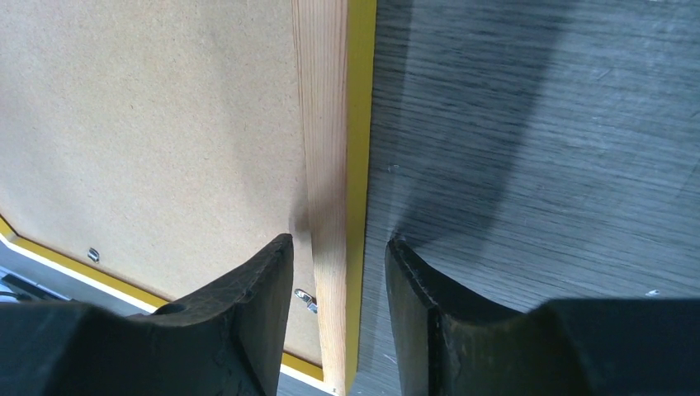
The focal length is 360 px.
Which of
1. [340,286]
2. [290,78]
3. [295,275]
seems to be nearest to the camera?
[290,78]

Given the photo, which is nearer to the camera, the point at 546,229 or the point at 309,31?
the point at 309,31

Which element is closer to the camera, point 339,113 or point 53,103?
point 339,113

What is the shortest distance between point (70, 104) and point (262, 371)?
15.4 centimetres

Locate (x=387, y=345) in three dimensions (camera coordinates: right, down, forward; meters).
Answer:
(0.024, 0.081, 0.201)

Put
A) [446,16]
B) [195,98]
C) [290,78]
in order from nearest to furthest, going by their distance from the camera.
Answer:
[446,16]
[290,78]
[195,98]

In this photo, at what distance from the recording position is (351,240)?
138 millimetres

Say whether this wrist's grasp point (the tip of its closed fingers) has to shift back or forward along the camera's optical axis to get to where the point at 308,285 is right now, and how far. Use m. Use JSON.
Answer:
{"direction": "forward", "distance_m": 0.029}

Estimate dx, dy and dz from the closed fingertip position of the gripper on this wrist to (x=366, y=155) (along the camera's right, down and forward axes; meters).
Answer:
(0.010, -0.034, -0.029)

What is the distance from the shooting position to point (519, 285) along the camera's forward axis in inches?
5.30

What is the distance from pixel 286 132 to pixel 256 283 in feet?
0.181

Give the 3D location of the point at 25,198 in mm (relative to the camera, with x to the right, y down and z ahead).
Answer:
(-231, -3, 255)

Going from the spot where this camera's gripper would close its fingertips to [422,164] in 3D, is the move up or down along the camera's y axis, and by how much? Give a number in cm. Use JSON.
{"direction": "up", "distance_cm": 3.1}

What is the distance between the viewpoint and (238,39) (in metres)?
0.109

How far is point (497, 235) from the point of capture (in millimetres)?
124

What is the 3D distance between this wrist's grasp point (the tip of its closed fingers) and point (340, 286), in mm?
18

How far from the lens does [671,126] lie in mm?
84

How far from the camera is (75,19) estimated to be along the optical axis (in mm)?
129

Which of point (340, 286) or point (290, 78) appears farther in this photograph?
point (340, 286)

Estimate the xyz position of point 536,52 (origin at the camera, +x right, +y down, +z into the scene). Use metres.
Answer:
(0.046, -0.036, 0.086)

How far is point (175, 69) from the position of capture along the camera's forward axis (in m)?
0.125

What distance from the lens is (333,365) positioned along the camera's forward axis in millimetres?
201

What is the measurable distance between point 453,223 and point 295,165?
61 millimetres

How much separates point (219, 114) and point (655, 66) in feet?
0.415

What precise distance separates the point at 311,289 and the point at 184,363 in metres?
0.127

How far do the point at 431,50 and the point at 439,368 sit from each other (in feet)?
0.254

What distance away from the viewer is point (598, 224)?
0.352ft
